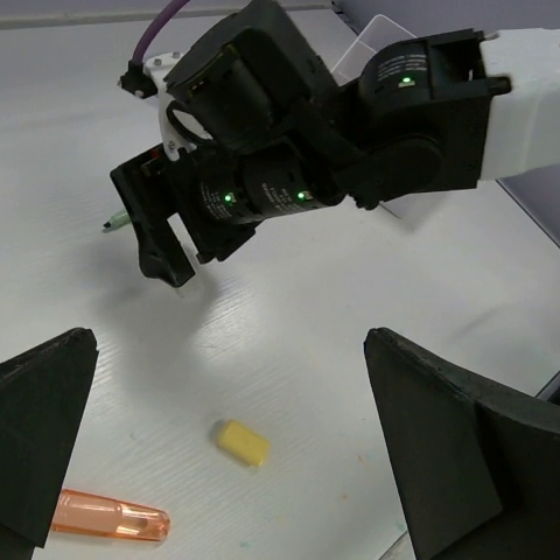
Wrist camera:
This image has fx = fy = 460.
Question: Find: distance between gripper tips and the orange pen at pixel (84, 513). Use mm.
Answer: 241

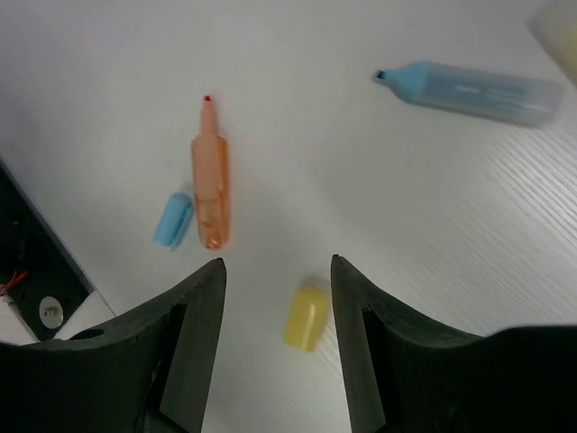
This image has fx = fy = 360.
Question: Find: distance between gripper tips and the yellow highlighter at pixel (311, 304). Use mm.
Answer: 96

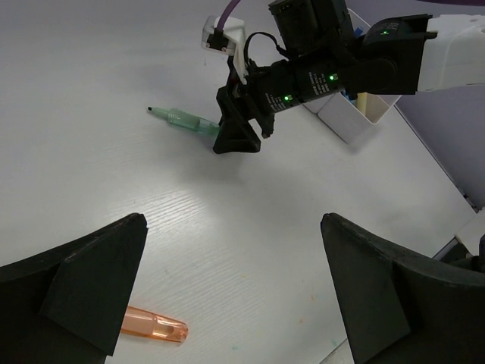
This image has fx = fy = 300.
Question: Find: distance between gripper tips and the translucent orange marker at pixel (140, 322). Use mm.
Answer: 226

